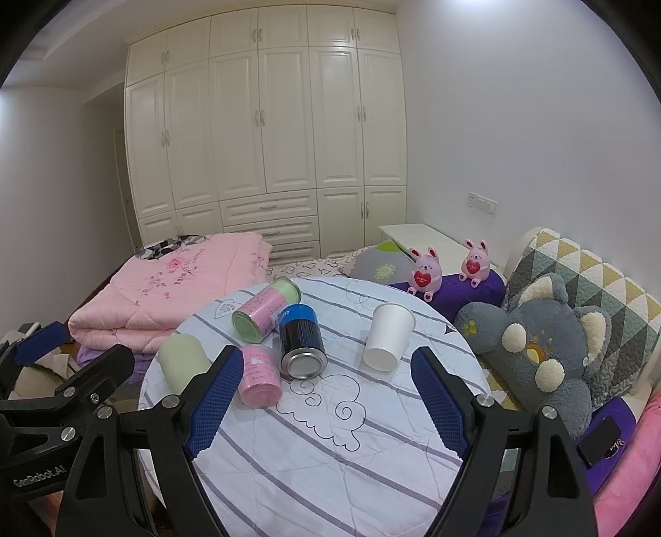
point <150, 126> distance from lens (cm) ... 141
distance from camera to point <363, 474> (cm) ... 22
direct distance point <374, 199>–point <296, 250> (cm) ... 80
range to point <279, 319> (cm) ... 41
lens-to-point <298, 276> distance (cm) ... 158
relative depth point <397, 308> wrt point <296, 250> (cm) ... -176
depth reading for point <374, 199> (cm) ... 205
